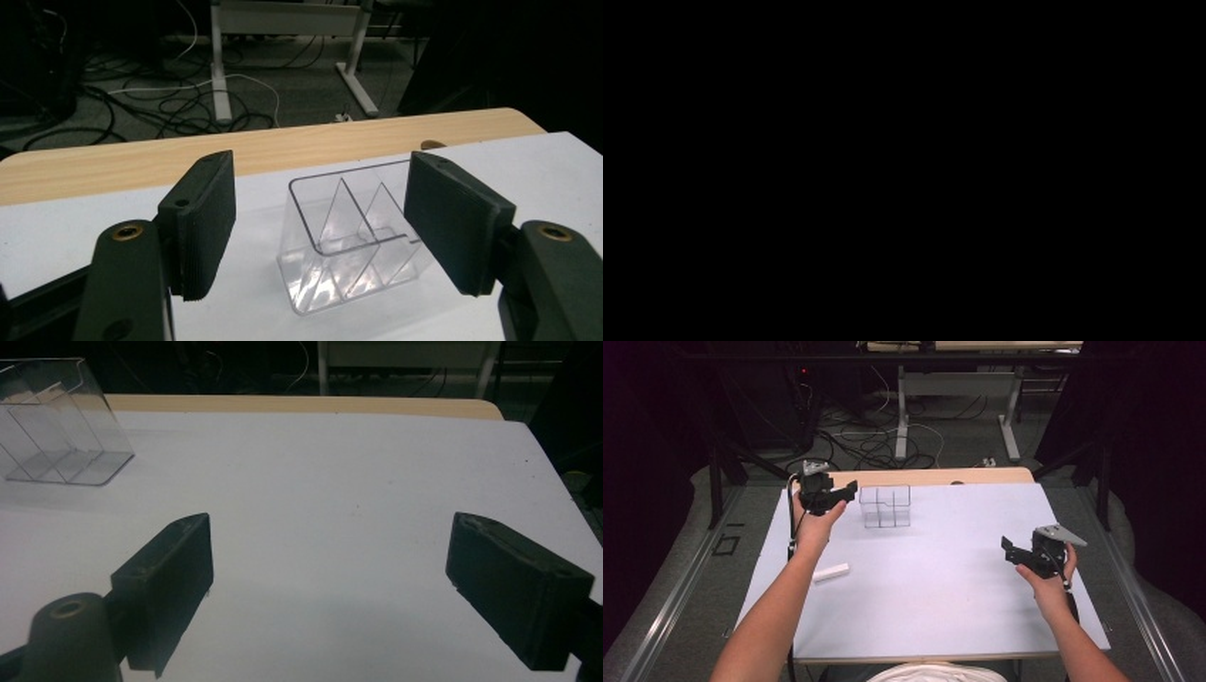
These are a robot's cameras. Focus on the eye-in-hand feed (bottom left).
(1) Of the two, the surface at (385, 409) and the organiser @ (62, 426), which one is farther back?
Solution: The more distant is the surface at (385, 409).
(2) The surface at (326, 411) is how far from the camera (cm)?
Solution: Somewhere near 40.8 cm.
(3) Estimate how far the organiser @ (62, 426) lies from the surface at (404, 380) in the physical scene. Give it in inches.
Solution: Straight line: 77.6 in.
